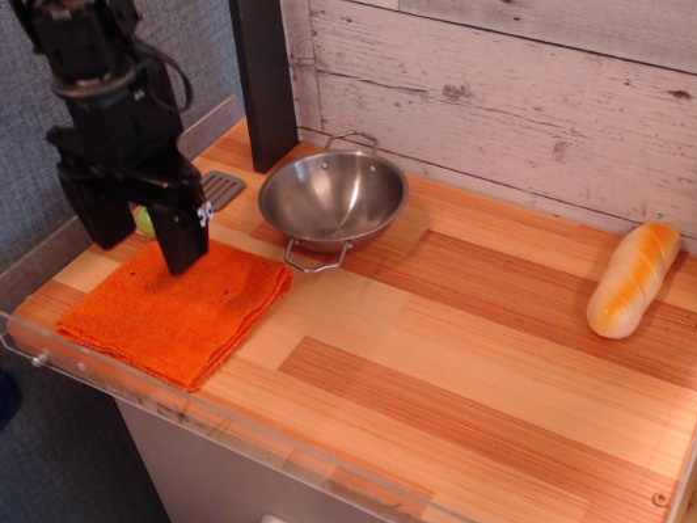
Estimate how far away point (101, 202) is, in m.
0.454
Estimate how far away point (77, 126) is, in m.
0.401
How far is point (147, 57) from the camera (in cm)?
40.1
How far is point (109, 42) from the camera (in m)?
0.373
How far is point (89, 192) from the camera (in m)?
0.442
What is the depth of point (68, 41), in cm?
36.4
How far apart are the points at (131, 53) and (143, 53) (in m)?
0.006
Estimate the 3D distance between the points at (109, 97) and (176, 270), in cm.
10.3
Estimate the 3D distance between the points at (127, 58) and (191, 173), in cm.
6.4
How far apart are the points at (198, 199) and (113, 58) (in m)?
0.077
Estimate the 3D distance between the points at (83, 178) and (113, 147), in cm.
4.9
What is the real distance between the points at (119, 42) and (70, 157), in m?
0.087
